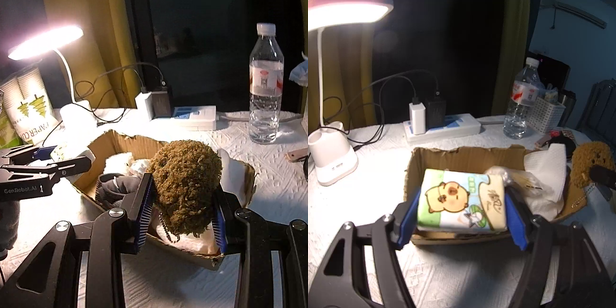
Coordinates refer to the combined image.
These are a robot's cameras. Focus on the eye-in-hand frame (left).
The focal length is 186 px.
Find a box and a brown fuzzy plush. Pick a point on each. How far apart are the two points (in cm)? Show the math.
Box: at (116, 143), depth: about 33.6 cm
Brown fuzzy plush: at (187, 182), depth: about 10.2 cm
Offset in the image plane: about 12.3 cm
Depth offset = 33.6 - 10.2 = 23.4 cm
Straight-line distance = sqrt(offset in the image plane^2 + depth offset^2) = sqrt(12.3^2 + 23.4^2) = 26.4 cm
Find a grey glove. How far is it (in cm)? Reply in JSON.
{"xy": [116, 188], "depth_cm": 23.2}
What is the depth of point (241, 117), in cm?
43.4
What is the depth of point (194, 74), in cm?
82.7
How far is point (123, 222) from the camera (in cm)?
7.2
